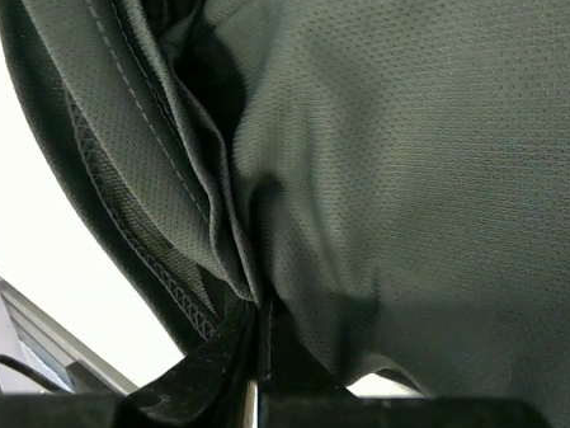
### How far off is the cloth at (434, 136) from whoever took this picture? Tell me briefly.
About 0.092 m from the camera.

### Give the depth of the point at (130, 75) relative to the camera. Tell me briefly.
Its depth is about 0.120 m.

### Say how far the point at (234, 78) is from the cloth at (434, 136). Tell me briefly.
Straight line: 0.052 m.

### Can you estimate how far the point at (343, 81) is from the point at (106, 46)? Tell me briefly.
Roughly 0.058 m.

